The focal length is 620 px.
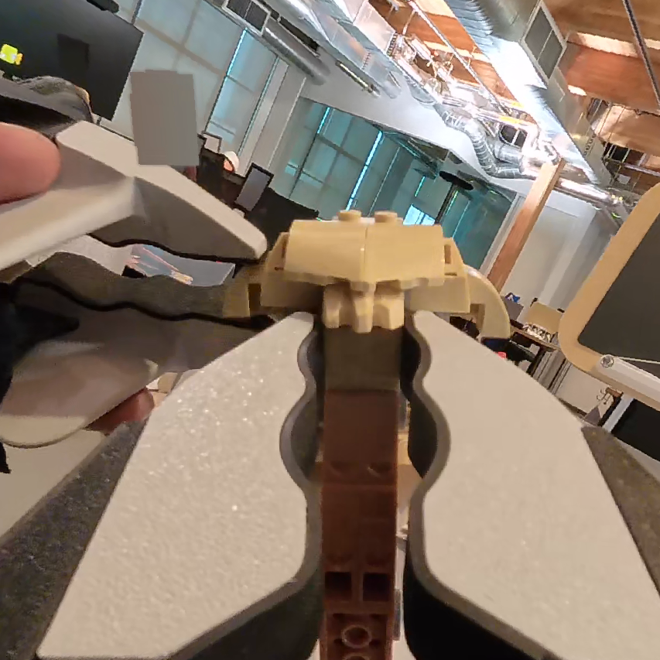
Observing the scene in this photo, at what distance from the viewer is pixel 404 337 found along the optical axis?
0.398ft

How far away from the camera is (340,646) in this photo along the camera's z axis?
13.9 centimetres

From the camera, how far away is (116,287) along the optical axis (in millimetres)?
183

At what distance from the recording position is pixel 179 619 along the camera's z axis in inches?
2.60

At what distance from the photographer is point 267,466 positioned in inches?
3.38

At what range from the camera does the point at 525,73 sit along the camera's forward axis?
476.2cm

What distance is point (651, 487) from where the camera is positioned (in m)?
0.081
